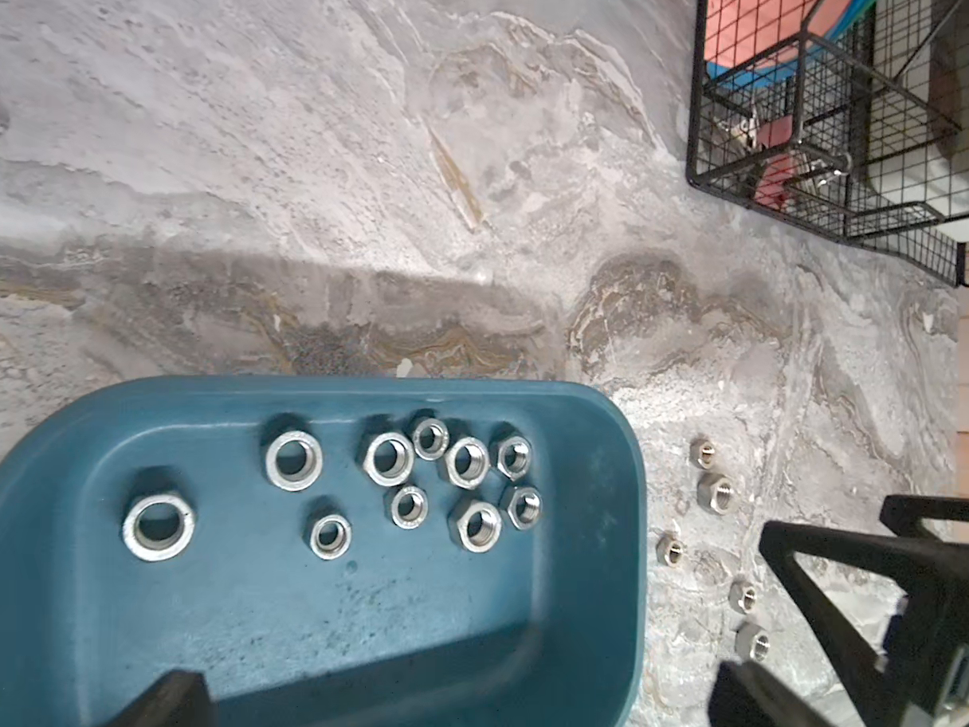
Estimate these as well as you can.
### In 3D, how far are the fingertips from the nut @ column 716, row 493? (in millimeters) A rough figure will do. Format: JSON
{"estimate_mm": 317}

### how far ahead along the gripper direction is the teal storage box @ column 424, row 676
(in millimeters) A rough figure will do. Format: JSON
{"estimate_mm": 111}

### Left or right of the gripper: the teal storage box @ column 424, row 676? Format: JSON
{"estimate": "left"}

